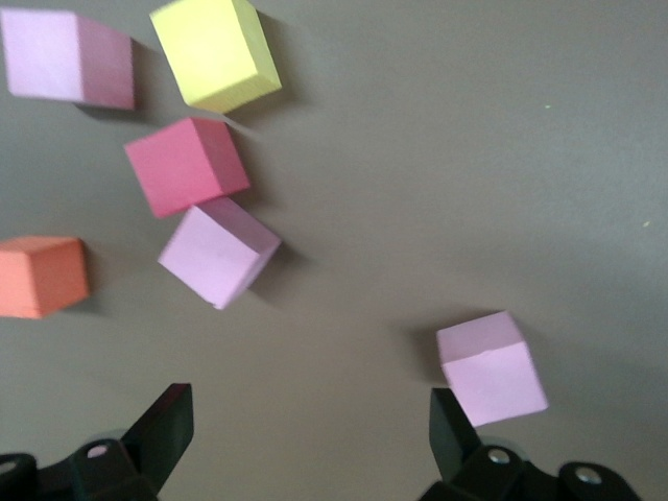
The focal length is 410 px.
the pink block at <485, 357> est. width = 0.062 m.
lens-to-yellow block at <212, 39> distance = 0.277 m.
